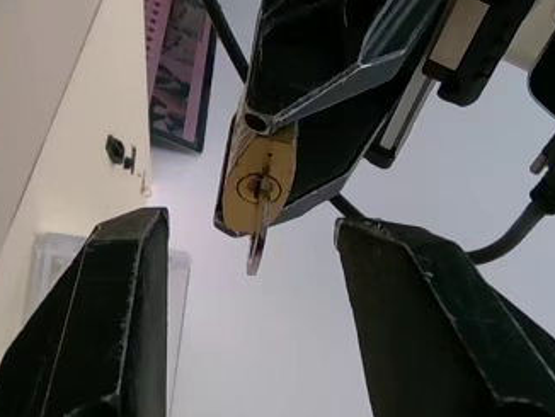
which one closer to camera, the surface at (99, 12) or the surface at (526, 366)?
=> surface at (526, 366)
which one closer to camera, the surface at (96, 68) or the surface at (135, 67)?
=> surface at (96, 68)
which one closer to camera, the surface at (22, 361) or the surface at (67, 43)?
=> surface at (22, 361)
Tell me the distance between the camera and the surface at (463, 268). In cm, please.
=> 8.0
